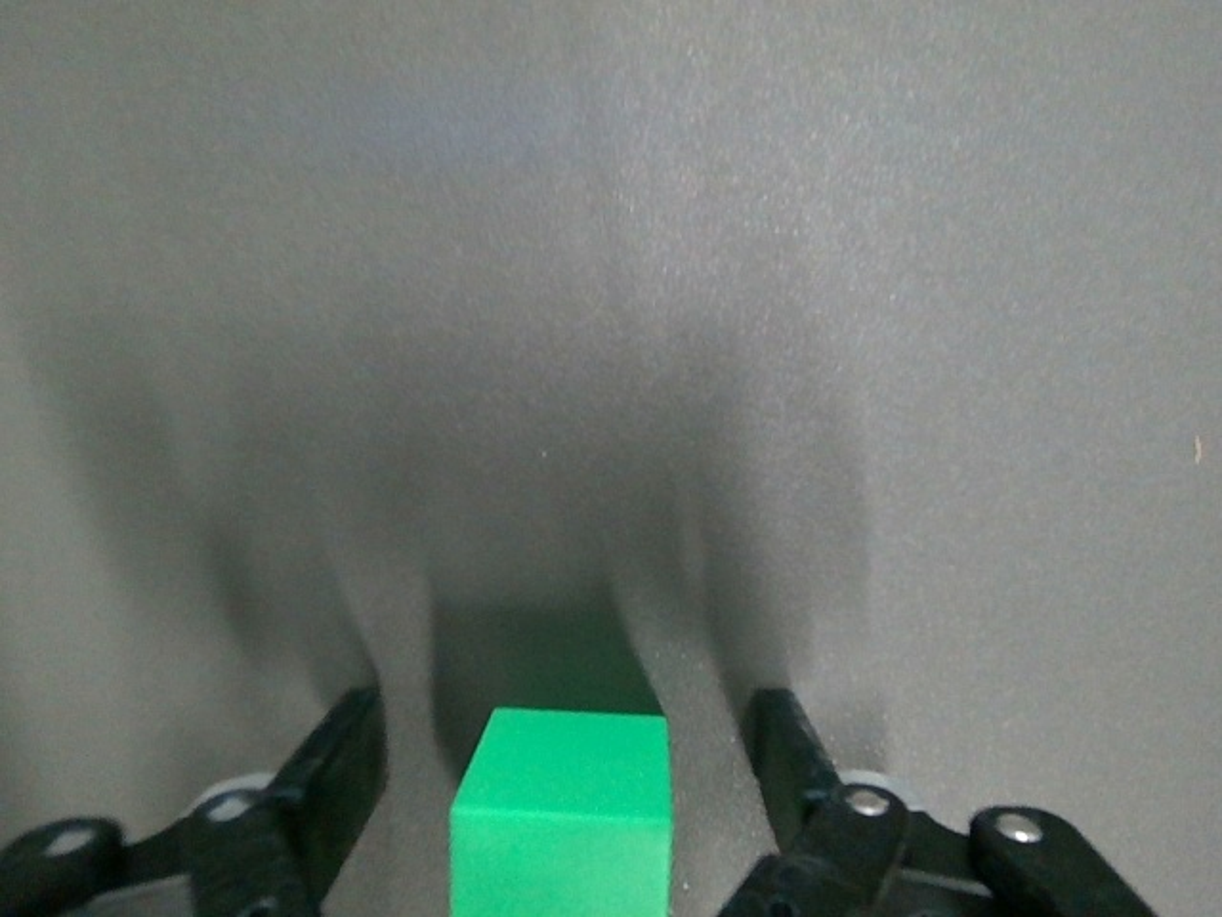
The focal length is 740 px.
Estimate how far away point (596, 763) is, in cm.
12.7
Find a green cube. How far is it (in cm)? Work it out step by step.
Position in the image: (562, 807)
Edges: (451, 812), (671, 812)
Apparent size = 671 - 451 = 220 px
Real size ≈ 3.4 cm
Depth = focal length · real size / apparent size = 740 · 3.4 / 220 = 11.4 cm
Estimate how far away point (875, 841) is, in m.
0.10
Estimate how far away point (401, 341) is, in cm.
13.6
